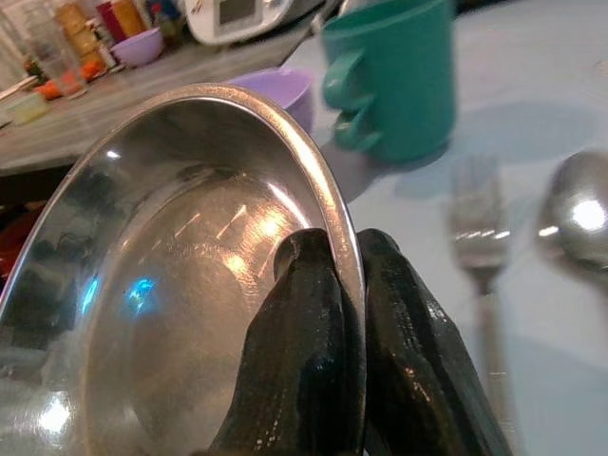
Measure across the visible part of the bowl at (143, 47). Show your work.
True size ≈ 12.3 cm
Edge pixels: (119, 58), (163, 40)
Apparent size = sqrt((163 - 119)^2 + (58 - 40)^2) = 48 px
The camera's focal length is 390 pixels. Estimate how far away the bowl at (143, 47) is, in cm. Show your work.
Distance from the camera = focal length * true size / apparent size = 390 * 12.3 / 48 = 99.9 cm
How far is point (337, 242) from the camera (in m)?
0.077
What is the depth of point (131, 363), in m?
0.155
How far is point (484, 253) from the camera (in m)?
0.170
